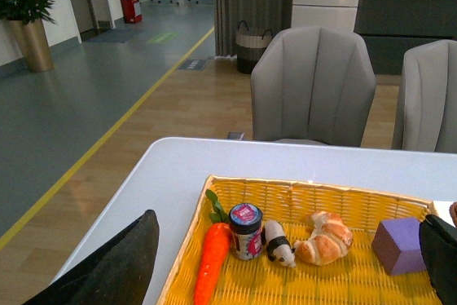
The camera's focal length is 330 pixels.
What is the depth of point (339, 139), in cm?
110.3
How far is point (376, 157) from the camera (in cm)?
79.2
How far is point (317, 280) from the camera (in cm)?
47.0
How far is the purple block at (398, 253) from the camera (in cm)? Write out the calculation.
Real size ≈ 8.0 cm
Edge pixels: (393, 218), (401, 274)
Apparent size = √((401 − 393)² + (274 − 218)²) = 57 px
Depth = focal length × real size ÷ apparent size = 330 × 8.0 ÷ 57 = 46.3 cm
